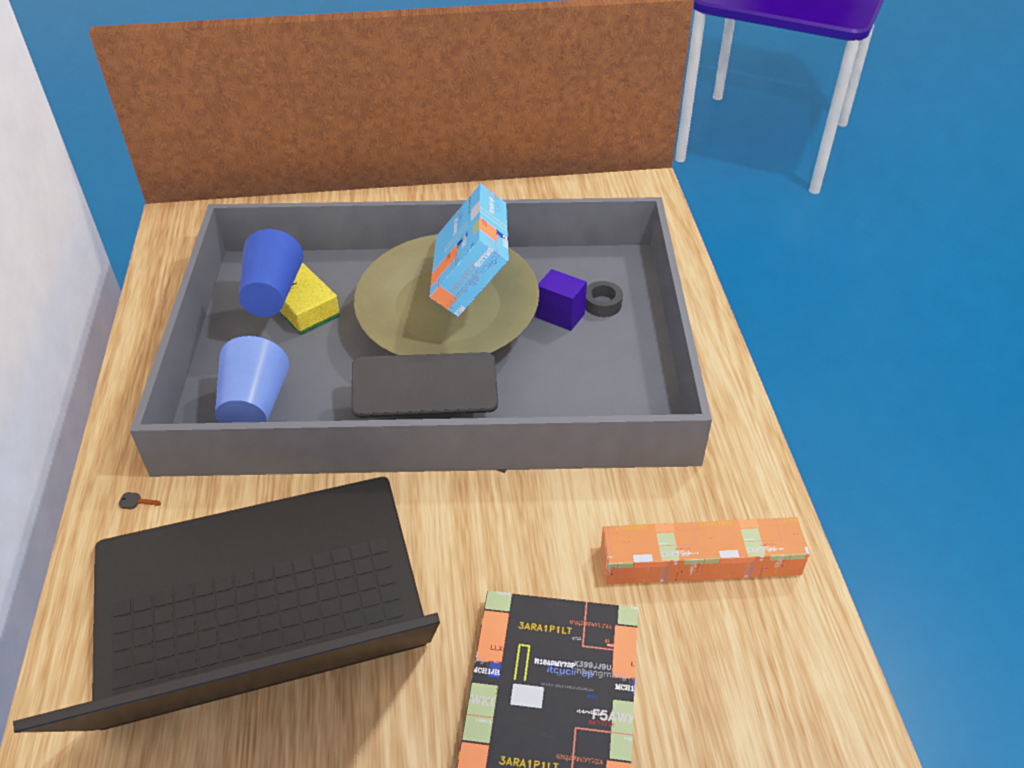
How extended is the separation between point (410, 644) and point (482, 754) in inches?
4.40

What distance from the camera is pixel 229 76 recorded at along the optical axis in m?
1.31

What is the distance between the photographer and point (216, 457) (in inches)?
39.98

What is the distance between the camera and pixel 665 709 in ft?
2.78

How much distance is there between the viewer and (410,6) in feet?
11.21

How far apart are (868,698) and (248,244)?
836 mm

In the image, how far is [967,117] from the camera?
2.87 m

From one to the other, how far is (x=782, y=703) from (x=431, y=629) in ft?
1.09

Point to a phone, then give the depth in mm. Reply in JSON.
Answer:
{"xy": [424, 385], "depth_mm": 1060}

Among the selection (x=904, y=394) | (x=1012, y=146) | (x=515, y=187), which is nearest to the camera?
(x=515, y=187)

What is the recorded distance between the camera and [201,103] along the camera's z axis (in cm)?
133.2

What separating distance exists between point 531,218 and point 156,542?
2.056ft

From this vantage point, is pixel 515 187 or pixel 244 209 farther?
pixel 515 187

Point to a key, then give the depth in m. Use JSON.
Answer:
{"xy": [135, 500], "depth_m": 1.010}

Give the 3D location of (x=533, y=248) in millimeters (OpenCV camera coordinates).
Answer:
(29, -186, 1310)

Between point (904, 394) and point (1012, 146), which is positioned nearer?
point (904, 394)

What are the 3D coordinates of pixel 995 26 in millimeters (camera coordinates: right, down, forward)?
(1660, -1227, 3283)

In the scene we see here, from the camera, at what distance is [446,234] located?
1170mm

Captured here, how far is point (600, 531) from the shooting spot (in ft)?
3.23
